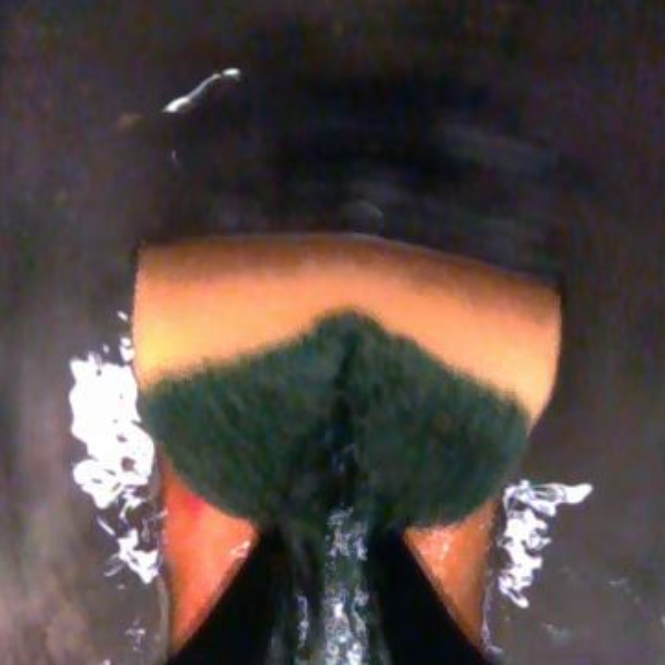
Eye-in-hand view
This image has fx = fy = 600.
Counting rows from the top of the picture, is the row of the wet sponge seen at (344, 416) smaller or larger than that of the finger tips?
smaller

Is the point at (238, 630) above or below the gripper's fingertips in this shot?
below

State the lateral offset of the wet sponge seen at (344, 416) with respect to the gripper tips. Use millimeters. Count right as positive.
3

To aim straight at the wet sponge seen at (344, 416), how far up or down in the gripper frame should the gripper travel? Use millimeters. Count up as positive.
30

